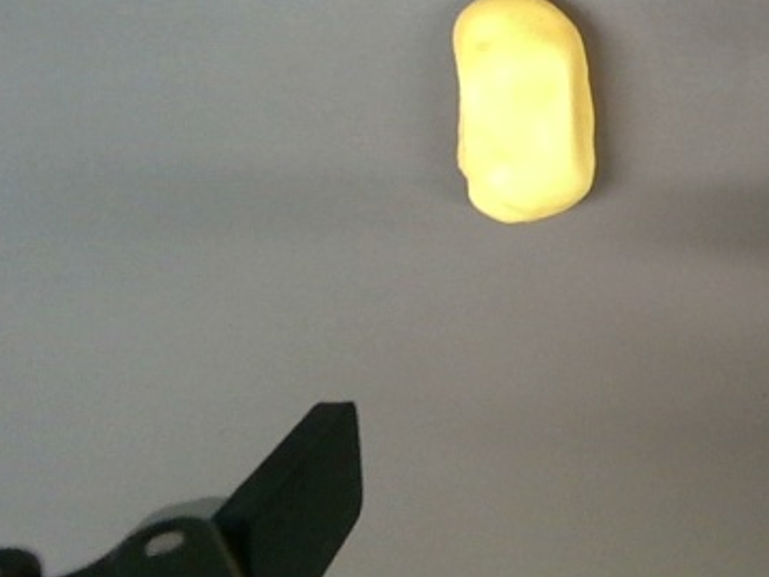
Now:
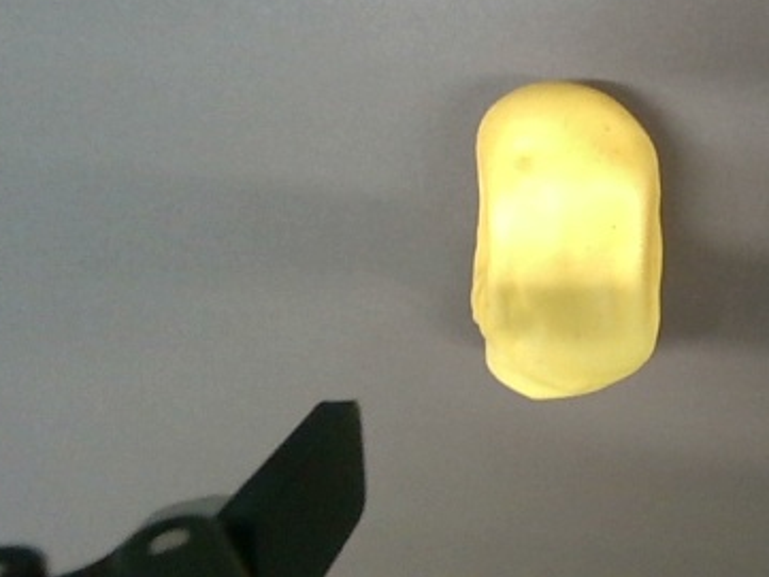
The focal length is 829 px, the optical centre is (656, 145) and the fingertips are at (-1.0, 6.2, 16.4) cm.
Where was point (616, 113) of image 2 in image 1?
[550, 10]
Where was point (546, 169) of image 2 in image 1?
[498, 49]
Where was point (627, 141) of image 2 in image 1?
[555, 27]
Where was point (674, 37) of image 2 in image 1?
out of view
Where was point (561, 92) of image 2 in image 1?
out of view
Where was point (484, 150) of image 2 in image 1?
[457, 40]
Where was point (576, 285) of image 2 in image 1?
[527, 131]
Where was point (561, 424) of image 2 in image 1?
[531, 253]
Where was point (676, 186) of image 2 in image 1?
[606, 67]
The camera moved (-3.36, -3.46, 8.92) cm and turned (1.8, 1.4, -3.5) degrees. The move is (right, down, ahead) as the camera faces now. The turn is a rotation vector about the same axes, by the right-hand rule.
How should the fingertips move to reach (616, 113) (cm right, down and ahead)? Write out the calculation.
Same point in image 1: (550, 10)
Lens distortion: small
Without the rotation = (550, 10) rotated by (-1.8, -1.4, 3.5) degrees = (538, 29)
Parallax in y = 29 - 113 = -84 px
Pixels from centre = 29 - 145 = -116 px
Depth = (focal length · move down - pixels from centre · move ahead) / parallax = (829 · (-3.46) - (-116) · 8.92) / (-84) = (-2868.34 - (-1034.72)) / (-84) = -1833.62 / (-84) = 21.8 cm
Right of the camera = (x - centre x) · depth / focal length = (616 - 656) · 21.8 / 829 = -1.1 cm
Down from the camera = (y - centre y) · depth / focal length = (113 - 145) · 21.8 / 829 = -0.8 cm
Offset = (right, down, depth) - fingertips = (-1.1, -0.8, 21.8) - (-1.0, 6.2, 16.4) = (-0.1, -7.0, 5.4) cm
Would the fingertips close on that exact spot? no
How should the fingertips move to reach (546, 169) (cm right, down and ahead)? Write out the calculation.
Same point in image 1: (498, 49)
Lens distortion: small
Without the rotation = (498, 49) rotated by (-1.8, -1.4, 3.5) degrees = (483, 65)
Parallax in y = 65 - 169 = -104 px
Pixels from centre = 65 - 145 = -80 px
Depth = (focal length · move down - pixels from centre · move ahead) / parallax = (829 · (-3.46) - (-80) · 8.92) / (-104) = (-2868.34 - (-713.6)) / (-104) = -2154.74 / (-104) = 20.7 cm
Right of the camera = (x - centre x) · depth / focal length = (546 - 656) · 20.7 / 829 = -2.7 cm
Down from the camera = (y - centre y) · depth / focal length = (169 - 145) · 20.7 / 829 = 0.6 cm
Offset = (right, down, depth) - fingertips = (-2.7, 0.6, 20.7) - (-1.0, 6.2, 16.4) = (-1.7, -5.6, 4.3) cm
Would the fingertips close on that exact spot? no
